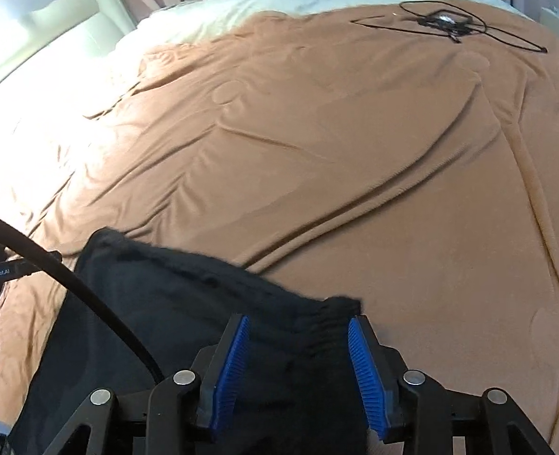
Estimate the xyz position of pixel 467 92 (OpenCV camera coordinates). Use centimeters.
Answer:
(23.5, -17.7, 30.2)

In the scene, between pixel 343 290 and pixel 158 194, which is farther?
pixel 158 194

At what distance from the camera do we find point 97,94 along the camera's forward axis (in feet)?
2.386

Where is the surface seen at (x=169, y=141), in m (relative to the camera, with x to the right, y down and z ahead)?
(-0.167, -0.132, 0.424)

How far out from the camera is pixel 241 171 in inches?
12.74

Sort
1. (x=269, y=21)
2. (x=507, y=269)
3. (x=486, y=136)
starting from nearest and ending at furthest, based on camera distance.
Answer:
(x=507, y=269) < (x=486, y=136) < (x=269, y=21)

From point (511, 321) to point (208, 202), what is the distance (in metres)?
0.298

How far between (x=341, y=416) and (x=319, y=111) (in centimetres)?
32.1

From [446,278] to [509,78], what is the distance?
34.3 cm

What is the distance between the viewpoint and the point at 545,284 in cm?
16.7

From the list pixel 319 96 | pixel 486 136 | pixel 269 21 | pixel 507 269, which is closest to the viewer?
pixel 507 269

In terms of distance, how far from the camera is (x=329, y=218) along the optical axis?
254mm

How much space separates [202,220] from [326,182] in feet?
0.415

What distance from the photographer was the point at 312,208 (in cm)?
26.1

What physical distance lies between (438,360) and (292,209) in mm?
172

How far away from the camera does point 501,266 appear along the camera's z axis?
0.617ft

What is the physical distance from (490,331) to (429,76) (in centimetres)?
33.1

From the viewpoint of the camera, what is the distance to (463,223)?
218 millimetres

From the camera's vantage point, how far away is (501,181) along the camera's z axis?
0.227 meters

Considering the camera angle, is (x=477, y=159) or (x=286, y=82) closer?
(x=477, y=159)

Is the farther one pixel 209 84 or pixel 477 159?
pixel 209 84

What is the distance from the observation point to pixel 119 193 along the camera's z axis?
0.389 m

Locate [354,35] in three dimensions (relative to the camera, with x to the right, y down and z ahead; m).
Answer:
(0.129, -0.349, 0.454)
